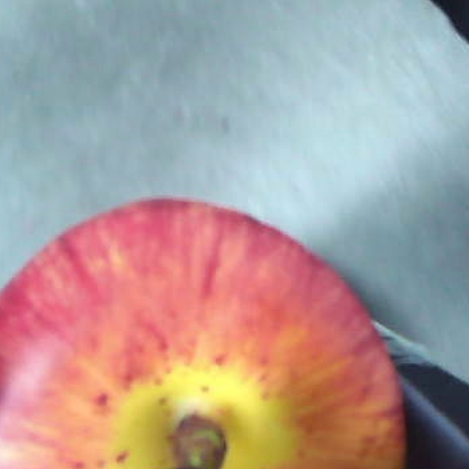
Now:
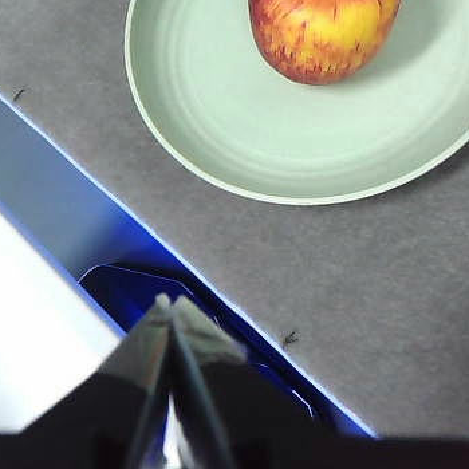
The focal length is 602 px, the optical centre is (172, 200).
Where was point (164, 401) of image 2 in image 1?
on the gripper
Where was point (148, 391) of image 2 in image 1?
on the gripper
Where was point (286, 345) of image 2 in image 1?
out of view
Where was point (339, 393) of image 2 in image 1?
out of view
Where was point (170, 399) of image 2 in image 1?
on the gripper
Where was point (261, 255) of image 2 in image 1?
out of view
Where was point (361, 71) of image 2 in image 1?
out of view
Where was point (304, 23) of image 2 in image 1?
out of view
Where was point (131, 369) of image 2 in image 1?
on the gripper
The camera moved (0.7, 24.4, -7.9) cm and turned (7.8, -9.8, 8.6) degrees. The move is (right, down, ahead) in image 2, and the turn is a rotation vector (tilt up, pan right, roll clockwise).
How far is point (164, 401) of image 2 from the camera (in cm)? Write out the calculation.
Match in image 1: it moves with the camera, so can't triangulate
Depth by eye ≈ 11.3 cm
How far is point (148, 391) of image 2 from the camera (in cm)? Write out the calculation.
Match in image 1: it moves with the camera, so can't triangulate
Depth by eye ≈ 9.3 cm
